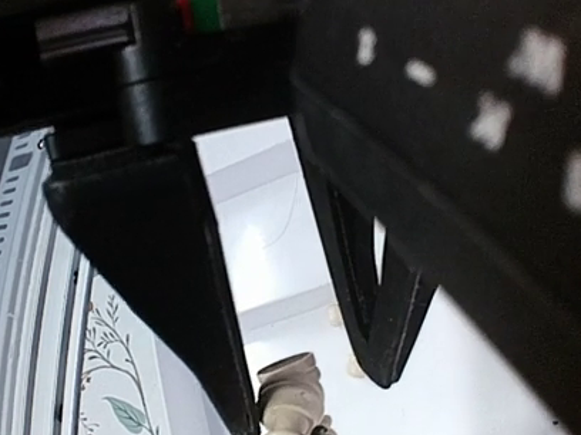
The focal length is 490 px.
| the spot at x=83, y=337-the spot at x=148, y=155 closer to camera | The spot at x=148, y=155. |
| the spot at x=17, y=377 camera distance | 29.0 centimetres. |
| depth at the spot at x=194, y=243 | 7.2 centimetres. |
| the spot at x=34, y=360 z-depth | 29.1 centimetres. |
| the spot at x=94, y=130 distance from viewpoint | 6.5 centimetres. |
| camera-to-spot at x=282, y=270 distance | 25.6 centimetres. |
